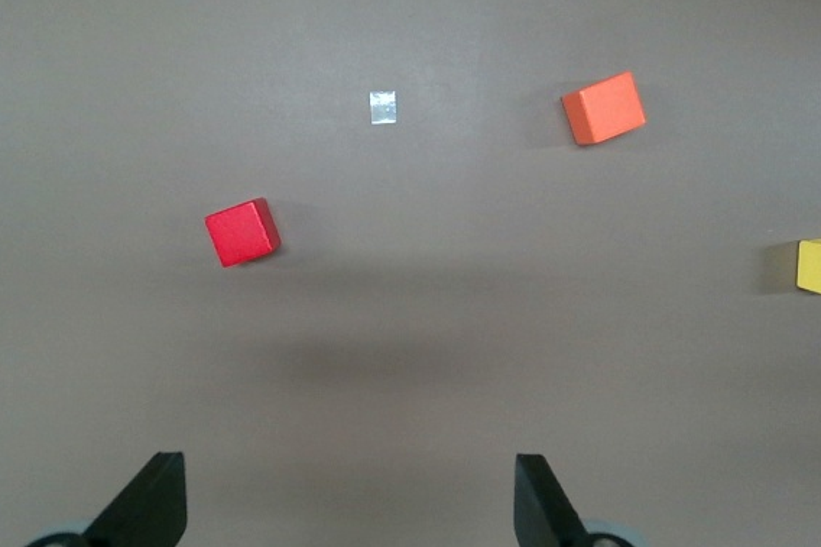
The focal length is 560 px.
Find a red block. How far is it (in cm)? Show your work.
Pixel: (243, 230)
Opposite edges: (214, 243), (274, 222)
Size in pixels = √((274 - 214)² + (243 - 222)²) = 64 px
True size ≈ 5.8 cm
Distance from the camera = focal length · true size / size in pixels = 560 · 5.8 / 64 = 50.8 cm
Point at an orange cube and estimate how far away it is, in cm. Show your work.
Pixel: (603, 110)
Opposite edges: (594, 84), (615, 136)
Size in pixels = √((615 - 594)² + (136 - 84)²) = 56 px
True size ≈ 4.9 cm
Distance from the camera = focal length · true size / size in pixels = 560 · 4.9 / 56 = 49.0 cm
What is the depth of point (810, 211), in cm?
56.4
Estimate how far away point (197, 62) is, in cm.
52.7
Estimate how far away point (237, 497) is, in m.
0.60
